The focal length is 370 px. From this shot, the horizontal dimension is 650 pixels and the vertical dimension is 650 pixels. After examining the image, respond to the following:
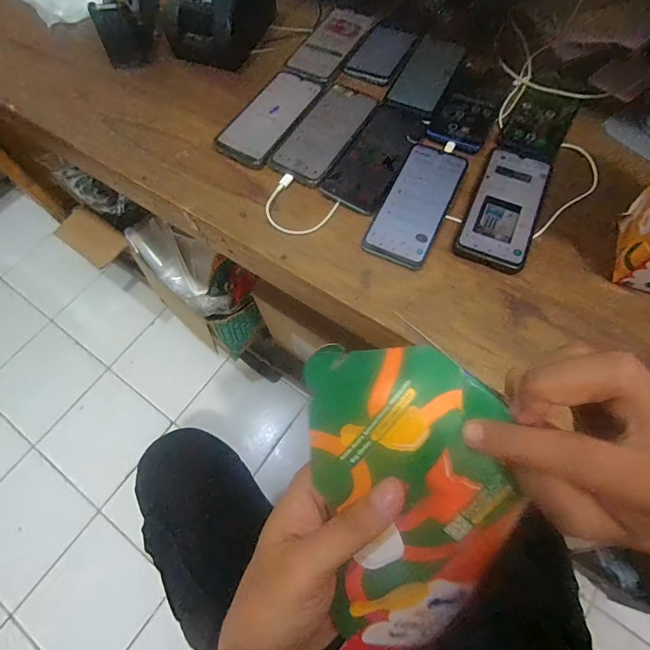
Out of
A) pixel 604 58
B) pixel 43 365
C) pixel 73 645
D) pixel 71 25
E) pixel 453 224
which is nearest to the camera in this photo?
pixel 453 224

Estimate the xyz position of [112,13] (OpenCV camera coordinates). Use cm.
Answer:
(-30.4, -44.4, 52.3)

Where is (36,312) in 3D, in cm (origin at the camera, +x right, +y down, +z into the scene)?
(-109.2, -4.8, 138.9)

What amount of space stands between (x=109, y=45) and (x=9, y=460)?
1341 millimetres

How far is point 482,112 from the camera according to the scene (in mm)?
489

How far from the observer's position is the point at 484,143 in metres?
0.473

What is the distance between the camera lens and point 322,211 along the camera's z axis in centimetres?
45.0

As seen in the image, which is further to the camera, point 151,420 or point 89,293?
point 89,293

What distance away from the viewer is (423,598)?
0.680ft

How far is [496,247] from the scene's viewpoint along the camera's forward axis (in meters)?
0.409

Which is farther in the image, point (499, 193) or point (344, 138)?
point (344, 138)

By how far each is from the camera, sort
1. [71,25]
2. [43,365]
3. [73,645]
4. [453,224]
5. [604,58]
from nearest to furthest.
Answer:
1. [453,224]
2. [604,58]
3. [71,25]
4. [73,645]
5. [43,365]

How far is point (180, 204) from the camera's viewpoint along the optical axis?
0.466m

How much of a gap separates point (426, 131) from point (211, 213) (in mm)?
301

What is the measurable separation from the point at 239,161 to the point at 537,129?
0.391 m

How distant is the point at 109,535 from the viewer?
111.9cm

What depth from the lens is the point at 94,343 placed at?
121.7 cm

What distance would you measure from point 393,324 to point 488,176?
229 mm

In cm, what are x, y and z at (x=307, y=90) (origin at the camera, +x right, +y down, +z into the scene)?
(-2.5, -33.7, 52.7)

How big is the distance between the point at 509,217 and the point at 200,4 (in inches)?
20.66

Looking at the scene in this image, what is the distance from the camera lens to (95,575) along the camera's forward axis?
1.066m

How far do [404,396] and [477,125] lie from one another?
1.470 feet

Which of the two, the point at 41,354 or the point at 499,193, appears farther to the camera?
the point at 41,354
